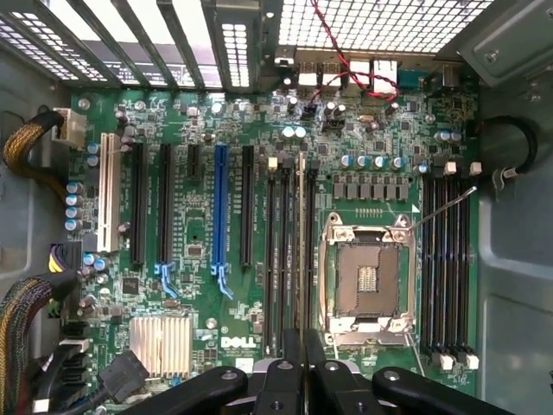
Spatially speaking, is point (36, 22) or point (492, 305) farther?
point (492, 305)

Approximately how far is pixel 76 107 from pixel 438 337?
13.24 inches

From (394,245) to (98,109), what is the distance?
10.04 inches

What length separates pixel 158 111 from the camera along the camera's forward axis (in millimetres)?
264

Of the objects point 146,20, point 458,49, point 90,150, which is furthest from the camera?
point 90,150

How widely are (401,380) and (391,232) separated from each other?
0.192 meters

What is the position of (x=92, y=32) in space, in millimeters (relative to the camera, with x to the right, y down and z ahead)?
(-100, -98, 183)

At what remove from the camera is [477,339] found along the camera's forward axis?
0.274 m

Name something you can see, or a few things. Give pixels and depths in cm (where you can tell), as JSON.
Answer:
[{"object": "socket", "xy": [367, 280], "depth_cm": 27.0}, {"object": "ram", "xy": [301, 251]}]

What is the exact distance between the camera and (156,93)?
0.264 meters

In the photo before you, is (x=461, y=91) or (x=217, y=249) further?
(x=461, y=91)

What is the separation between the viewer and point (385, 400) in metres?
0.088

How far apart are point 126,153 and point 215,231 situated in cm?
9.1

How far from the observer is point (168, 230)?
25.6 cm

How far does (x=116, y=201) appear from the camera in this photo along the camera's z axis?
25.4cm

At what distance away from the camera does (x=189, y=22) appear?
175 millimetres

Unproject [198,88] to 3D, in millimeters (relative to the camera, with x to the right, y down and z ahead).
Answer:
(-59, -94, 260)

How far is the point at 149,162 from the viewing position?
26.2cm
